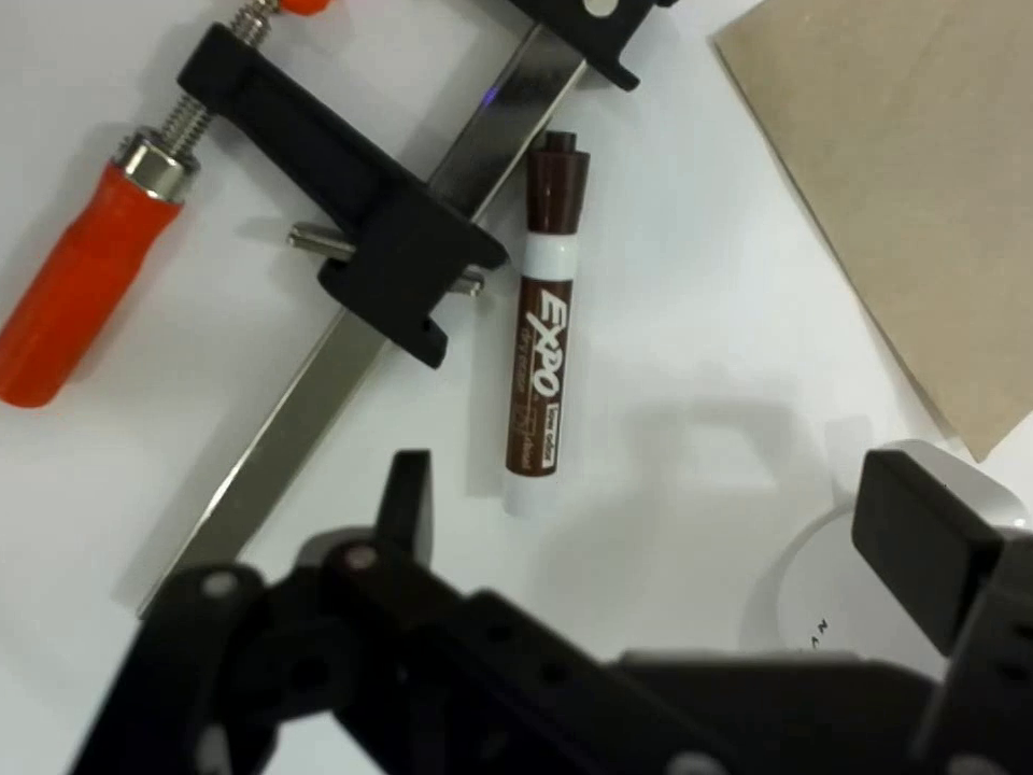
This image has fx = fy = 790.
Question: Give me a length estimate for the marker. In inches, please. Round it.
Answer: Around 5 inches

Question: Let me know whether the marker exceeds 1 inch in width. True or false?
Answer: False

